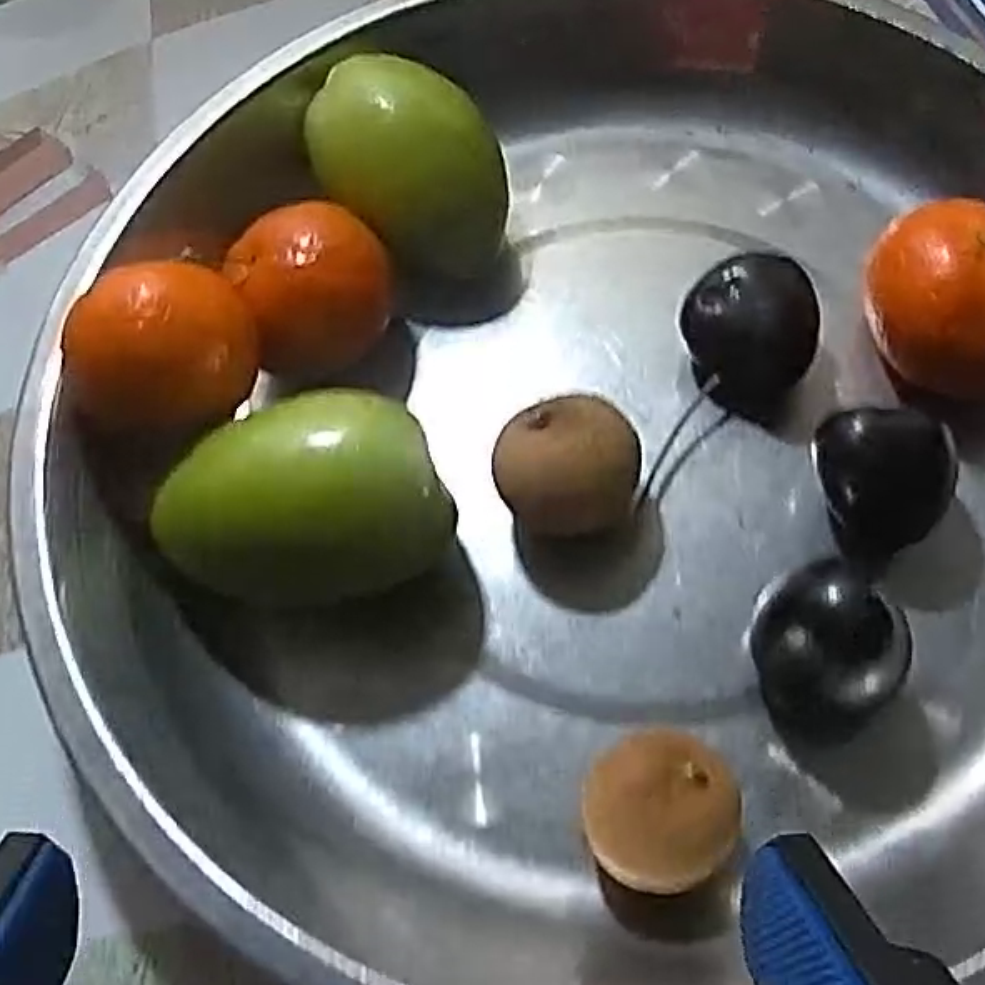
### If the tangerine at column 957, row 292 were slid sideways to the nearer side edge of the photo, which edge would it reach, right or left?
right

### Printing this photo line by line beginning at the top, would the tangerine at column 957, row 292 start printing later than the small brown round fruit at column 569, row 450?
no

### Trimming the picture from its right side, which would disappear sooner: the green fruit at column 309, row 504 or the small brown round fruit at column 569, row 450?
the small brown round fruit

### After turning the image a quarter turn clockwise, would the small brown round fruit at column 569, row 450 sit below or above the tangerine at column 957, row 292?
above

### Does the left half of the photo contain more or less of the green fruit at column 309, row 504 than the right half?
more

